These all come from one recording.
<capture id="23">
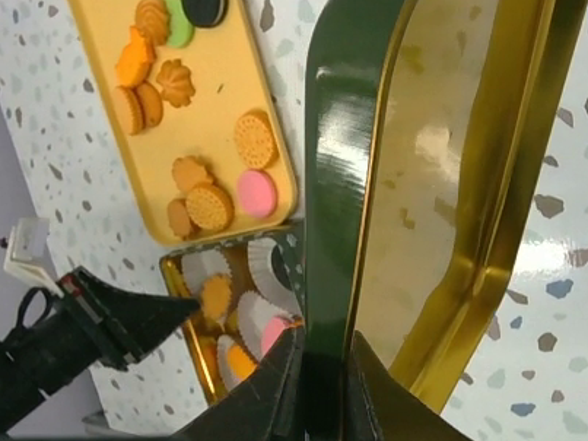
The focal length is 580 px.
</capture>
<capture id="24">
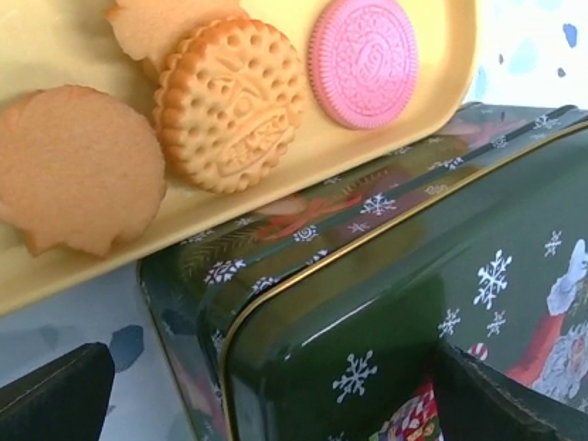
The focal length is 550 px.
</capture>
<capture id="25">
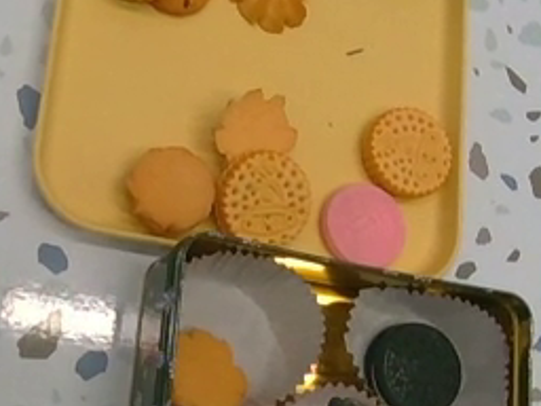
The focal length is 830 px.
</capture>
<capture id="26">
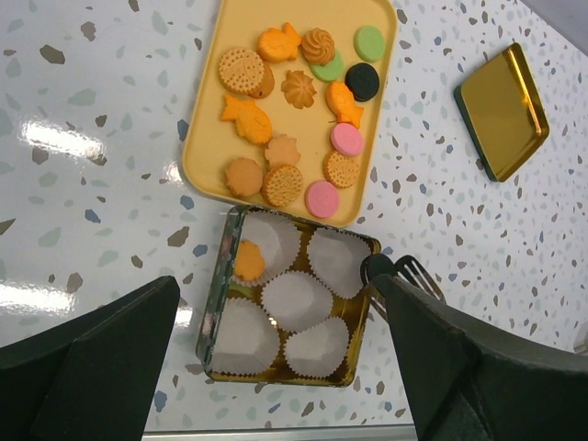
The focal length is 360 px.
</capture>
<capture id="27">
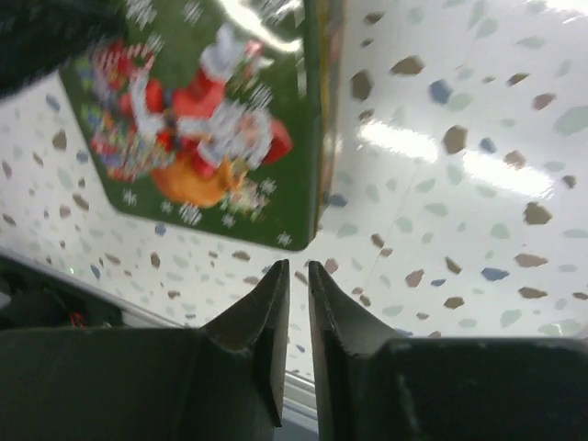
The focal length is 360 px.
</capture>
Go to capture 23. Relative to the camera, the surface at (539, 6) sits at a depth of 20.0 cm.
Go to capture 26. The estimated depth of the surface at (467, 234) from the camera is 55.5 cm.
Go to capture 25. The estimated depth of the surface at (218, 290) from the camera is 38.2 cm.
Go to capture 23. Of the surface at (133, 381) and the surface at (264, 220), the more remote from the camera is the surface at (133, 381).
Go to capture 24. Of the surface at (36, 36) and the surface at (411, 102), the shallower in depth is the surface at (36, 36).
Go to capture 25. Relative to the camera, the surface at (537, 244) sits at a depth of 47.7 cm.
